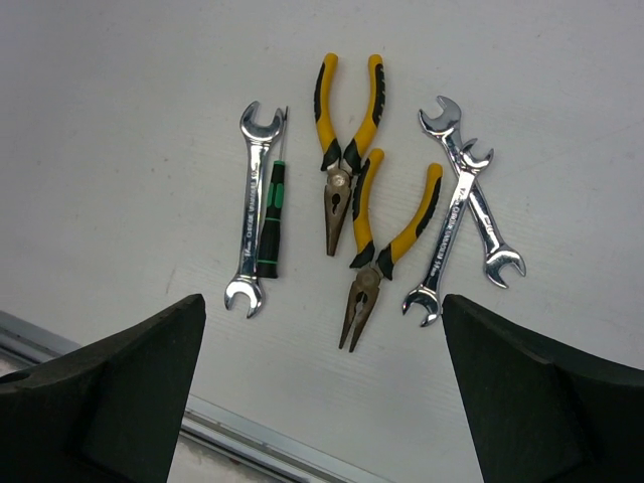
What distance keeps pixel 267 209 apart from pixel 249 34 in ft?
0.527

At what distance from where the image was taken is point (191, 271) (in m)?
0.345

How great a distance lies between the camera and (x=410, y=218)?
12.47 inches

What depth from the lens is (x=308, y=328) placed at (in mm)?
326

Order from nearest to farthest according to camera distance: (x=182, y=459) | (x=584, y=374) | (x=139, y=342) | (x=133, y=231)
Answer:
(x=584, y=374) < (x=139, y=342) < (x=182, y=459) < (x=133, y=231)

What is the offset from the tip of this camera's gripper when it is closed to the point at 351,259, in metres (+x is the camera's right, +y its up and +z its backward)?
(0.022, 0.011, -0.174)

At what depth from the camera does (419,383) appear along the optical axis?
0.309m

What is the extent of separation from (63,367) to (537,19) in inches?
14.87

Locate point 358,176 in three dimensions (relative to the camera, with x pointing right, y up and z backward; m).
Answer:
(0.026, 0.055, -0.324)

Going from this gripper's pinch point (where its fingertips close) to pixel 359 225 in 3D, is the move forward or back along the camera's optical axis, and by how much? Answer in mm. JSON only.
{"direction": "forward", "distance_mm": 162}

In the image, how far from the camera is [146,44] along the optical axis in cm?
36.5

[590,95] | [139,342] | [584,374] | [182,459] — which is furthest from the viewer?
[182,459]

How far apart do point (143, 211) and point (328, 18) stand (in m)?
0.236

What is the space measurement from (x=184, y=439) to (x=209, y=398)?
0.042 meters

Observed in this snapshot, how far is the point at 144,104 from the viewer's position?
14.25 inches

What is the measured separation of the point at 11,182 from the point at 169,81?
18.7 centimetres

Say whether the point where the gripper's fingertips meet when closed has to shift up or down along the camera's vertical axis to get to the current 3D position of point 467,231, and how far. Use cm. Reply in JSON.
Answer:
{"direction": "up", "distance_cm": 3.3}

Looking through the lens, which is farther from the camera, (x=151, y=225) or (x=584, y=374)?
(x=151, y=225)

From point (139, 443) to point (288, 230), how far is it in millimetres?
244

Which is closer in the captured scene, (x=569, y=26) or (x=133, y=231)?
(x=569, y=26)

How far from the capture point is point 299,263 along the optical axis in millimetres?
330

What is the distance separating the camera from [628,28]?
29.9 centimetres

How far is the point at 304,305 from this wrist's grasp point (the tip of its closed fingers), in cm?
18.2

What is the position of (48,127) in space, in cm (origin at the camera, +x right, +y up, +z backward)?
(-26.8, 11.3, -37.7)

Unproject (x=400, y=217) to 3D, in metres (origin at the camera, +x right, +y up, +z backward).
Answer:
(0.059, 0.021, -0.318)

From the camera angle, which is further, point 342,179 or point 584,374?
point 342,179

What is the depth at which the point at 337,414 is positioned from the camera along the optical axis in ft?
1.045
